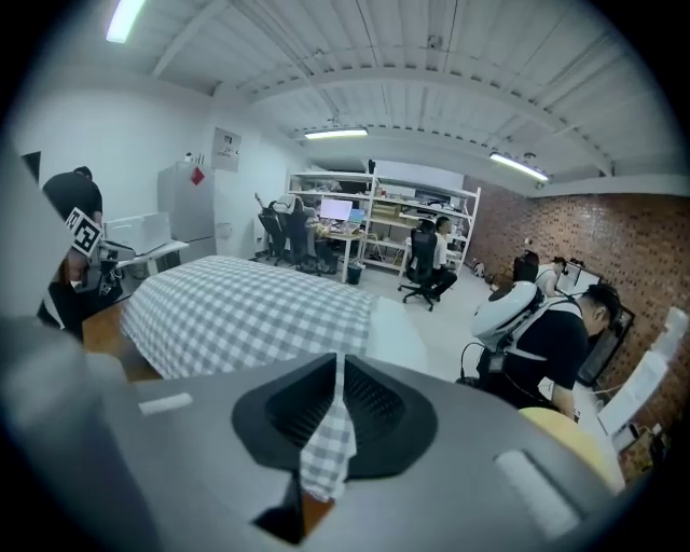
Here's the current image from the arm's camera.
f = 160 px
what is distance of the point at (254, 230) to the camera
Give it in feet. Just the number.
9.3
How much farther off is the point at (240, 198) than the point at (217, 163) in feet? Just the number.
2.1
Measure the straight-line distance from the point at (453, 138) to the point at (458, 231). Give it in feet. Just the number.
6.2
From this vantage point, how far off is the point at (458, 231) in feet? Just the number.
8.8
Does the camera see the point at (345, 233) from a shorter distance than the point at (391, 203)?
Yep.
